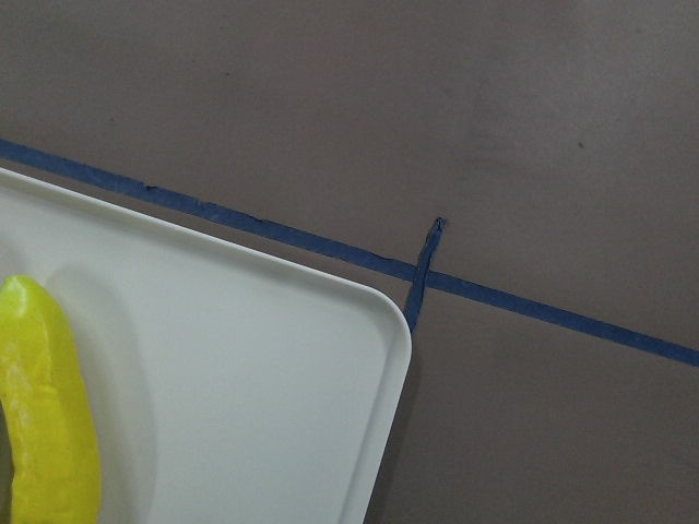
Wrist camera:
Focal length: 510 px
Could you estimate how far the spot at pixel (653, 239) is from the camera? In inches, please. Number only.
12.7
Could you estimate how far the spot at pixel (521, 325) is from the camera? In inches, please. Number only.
12.1
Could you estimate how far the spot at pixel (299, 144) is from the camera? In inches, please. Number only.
11.8
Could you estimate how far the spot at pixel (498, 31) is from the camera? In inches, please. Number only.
12.8
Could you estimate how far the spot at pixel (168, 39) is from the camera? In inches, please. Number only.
11.7
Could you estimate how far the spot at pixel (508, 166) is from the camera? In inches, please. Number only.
12.4
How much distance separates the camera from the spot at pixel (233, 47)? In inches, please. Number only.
11.9
